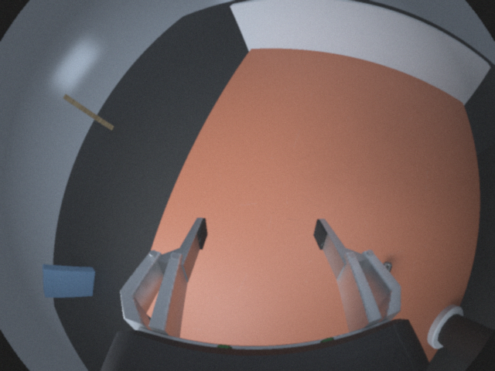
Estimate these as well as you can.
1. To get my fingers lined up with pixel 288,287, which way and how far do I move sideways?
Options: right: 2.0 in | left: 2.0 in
right: 2.0 in
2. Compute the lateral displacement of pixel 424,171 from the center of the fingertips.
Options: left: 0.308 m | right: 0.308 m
right: 0.308 m
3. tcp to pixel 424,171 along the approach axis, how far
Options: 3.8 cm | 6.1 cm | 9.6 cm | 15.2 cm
9.6 cm
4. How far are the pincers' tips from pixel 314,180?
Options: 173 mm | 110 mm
173 mm
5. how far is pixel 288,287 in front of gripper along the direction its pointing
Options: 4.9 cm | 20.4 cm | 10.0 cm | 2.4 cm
4.9 cm
